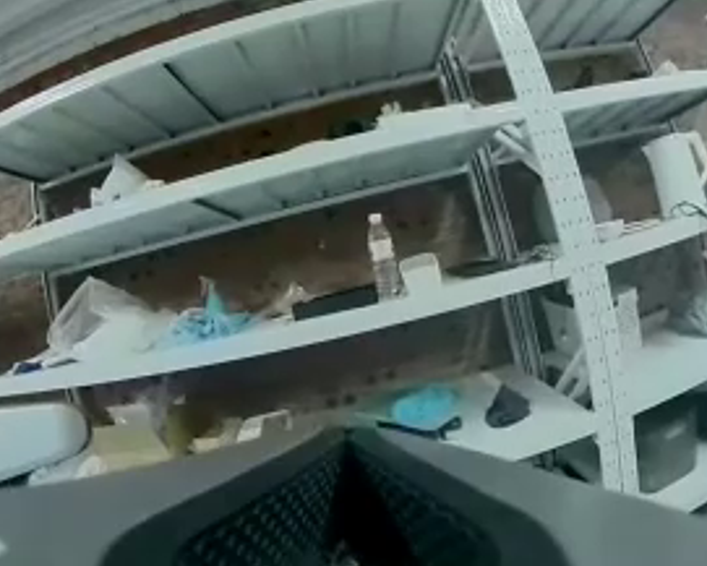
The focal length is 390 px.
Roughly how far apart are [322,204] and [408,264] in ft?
2.018

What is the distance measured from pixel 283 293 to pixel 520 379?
94.9 cm

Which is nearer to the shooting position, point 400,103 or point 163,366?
point 163,366

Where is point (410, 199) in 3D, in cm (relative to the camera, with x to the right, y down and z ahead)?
(23.1, -33.2, 153.8)

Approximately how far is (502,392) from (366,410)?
15.39 inches

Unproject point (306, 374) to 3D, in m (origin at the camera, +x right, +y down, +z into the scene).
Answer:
(-0.189, 0.373, 1.587)

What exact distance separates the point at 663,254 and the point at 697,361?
2.536ft

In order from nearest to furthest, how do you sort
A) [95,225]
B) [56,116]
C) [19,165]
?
[95,225] → [56,116] → [19,165]

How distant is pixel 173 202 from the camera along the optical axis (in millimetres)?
926

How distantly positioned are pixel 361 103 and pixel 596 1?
0.973 metres

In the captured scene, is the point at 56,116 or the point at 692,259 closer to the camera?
the point at 56,116

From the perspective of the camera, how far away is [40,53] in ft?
4.742

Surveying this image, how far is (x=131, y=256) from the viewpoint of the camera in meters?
1.580

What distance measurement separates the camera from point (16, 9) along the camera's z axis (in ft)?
4.589

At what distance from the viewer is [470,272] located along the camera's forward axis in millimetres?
981

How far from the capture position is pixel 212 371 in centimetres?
160.5

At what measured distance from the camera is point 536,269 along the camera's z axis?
905 mm

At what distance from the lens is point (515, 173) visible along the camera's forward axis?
1.486m

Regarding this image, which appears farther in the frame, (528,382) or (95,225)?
(528,382)

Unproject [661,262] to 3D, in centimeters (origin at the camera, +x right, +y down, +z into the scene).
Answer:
(137.8, -6.1, 150.9)

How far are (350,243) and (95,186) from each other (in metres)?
1.185

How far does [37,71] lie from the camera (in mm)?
1572

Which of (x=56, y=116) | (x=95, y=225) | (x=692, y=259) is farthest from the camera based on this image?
(x=692, y=259)
